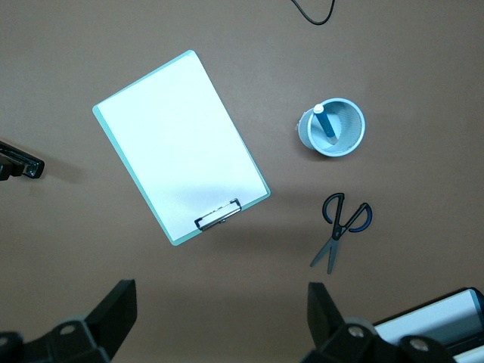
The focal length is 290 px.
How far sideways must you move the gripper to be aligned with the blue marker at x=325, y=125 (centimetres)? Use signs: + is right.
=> 14.8
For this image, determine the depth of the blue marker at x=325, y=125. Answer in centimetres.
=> 47.9
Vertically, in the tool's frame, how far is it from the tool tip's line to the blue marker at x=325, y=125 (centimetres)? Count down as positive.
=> -11.6
